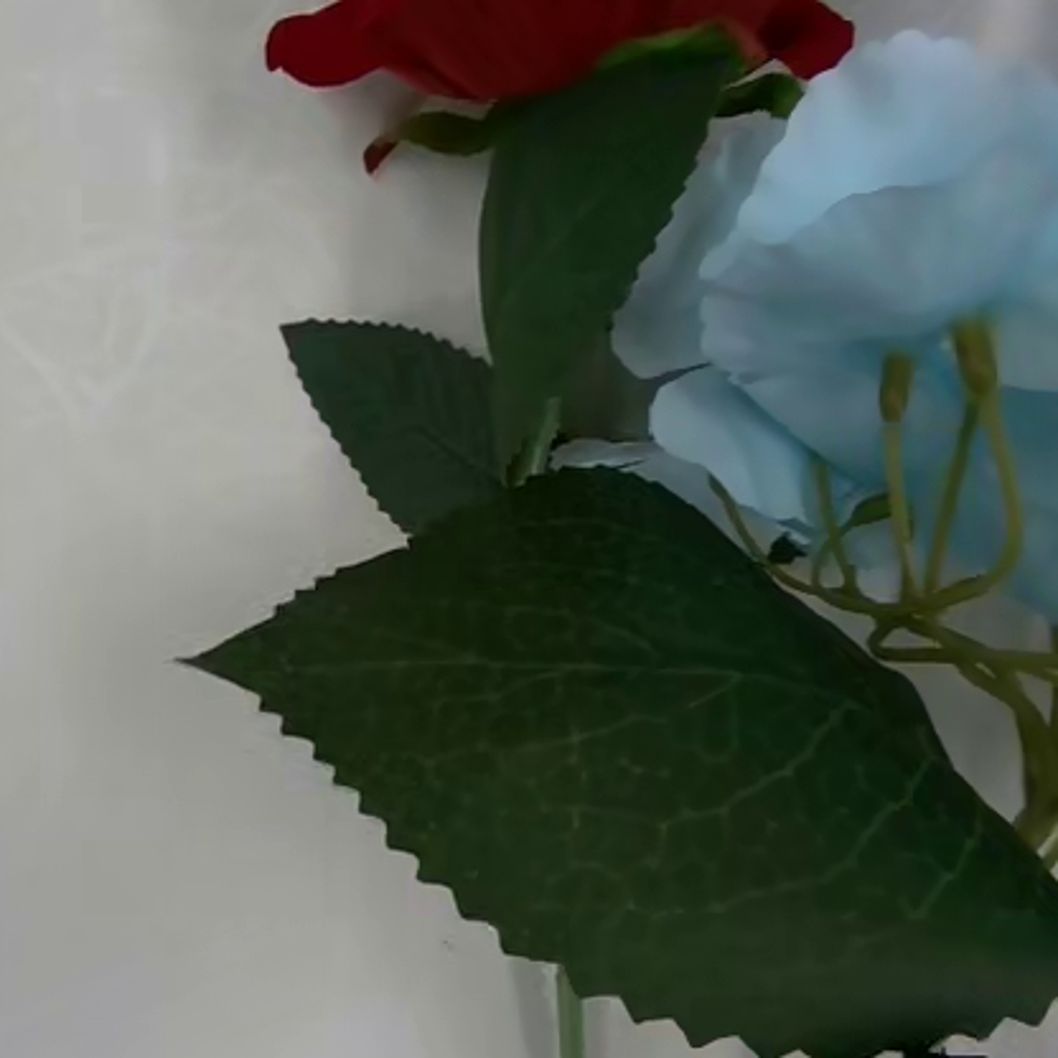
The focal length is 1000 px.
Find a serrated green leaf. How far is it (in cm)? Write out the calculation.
Position in the image: (601, 728)
Edge pixels: (387, 557), (976, 1034)
Apparent size = √((976 - 387)² + (1034 - 557)²) = 758 px
Actual size ≈ 8.3 cm
Depth = focal length × actual size / apparent size = 1000 × 8.3 / 758 = 10.9 cm
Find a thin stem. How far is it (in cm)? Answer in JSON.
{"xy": [573, 1044], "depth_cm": 20.6}
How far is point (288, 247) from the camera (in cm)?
17.2
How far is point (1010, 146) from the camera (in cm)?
10.2
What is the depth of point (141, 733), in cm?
19.6
